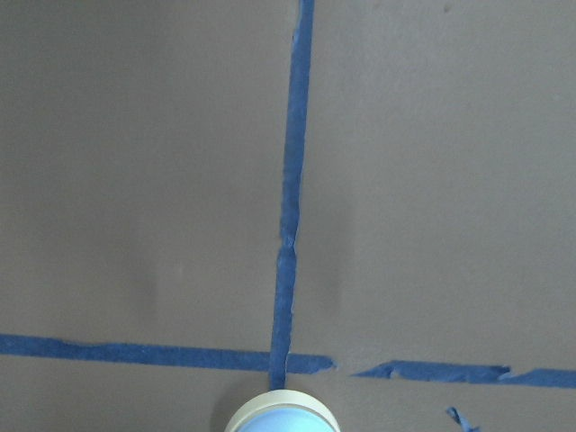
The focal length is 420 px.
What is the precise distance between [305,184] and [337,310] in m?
0.067

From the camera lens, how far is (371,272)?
218 millimetres

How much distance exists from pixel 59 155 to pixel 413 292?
0.633 ft

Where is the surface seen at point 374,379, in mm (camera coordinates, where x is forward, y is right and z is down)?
(219, 45, 84)

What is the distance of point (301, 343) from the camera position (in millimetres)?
216

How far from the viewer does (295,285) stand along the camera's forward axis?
216 millimetres

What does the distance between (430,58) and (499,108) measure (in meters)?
0.046

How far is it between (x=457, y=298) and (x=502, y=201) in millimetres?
57

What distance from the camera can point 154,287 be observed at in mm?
211

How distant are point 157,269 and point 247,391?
77 mm

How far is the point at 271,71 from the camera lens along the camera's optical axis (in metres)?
0.214

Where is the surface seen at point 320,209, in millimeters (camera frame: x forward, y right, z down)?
(216, 17, -5)

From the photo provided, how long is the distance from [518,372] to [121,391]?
20.8cm

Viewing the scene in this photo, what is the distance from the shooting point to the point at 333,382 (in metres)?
0.218

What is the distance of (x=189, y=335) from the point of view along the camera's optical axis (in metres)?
0.213

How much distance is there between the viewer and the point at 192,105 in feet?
0.695

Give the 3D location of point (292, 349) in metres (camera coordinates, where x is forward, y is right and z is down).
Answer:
(0.216, 0.002, 0.068)

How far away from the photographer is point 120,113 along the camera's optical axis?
210 millimetres
